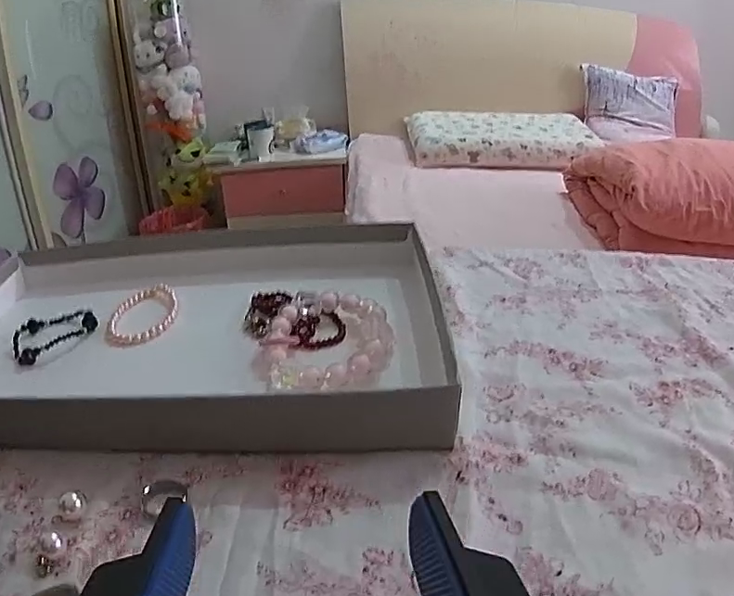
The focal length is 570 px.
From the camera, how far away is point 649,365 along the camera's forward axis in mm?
299

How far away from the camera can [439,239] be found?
4.180ft

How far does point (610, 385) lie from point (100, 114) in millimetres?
2045

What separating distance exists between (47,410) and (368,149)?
5.989 feet

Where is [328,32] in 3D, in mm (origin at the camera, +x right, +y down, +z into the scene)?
(-125, -1018, 2024)

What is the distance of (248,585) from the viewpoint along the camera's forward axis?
0.181m

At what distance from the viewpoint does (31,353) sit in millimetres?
310

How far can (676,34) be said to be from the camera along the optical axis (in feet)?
6.301

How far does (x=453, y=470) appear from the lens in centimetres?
23.3

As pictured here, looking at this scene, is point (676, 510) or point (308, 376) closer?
point (676, 510)

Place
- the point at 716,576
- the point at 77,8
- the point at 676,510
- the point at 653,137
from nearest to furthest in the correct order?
the point at 716,576 → the point at 676,510 → the point at 77,8 → the point at 653,137

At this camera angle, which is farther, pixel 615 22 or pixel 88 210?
pixel 615 22

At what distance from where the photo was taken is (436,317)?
0.998 feet

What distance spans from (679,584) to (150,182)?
2365 millimetres

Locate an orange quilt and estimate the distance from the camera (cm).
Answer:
(714,199), 101.7 cm

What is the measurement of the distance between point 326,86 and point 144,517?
6.933 feet

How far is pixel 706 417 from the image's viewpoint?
25.5 cm

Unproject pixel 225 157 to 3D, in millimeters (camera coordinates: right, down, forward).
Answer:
(-478, -498, 1910)
